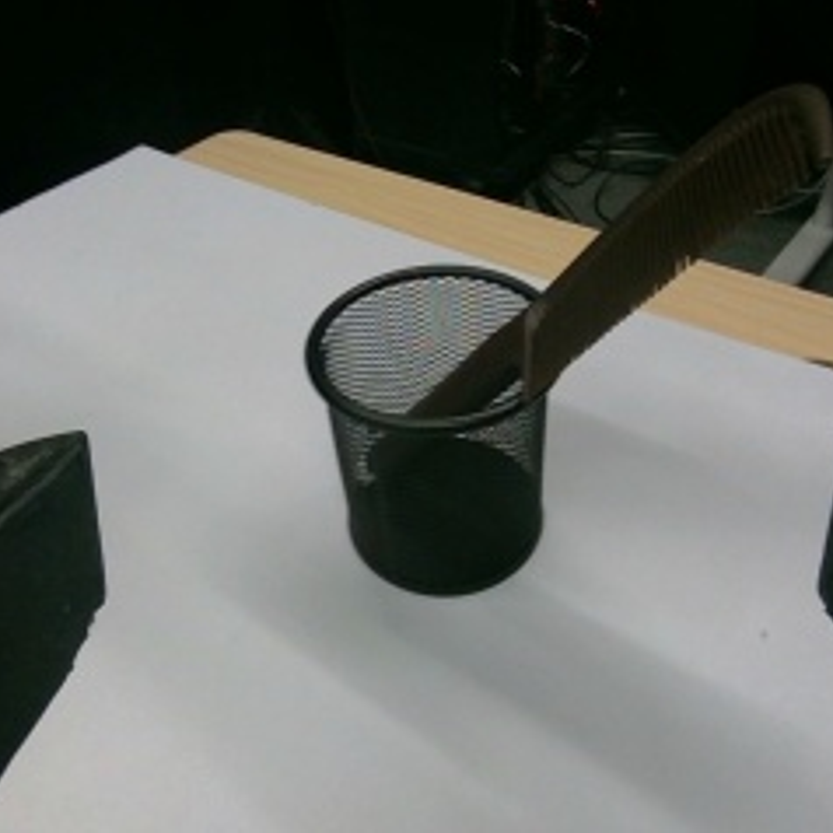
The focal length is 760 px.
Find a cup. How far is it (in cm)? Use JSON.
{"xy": [439, 474], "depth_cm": 25.1}
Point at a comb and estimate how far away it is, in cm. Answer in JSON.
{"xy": [771, 141], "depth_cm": 18.2}
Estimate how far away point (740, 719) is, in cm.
25.6
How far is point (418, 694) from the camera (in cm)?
27.2
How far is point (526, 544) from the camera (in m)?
0.304
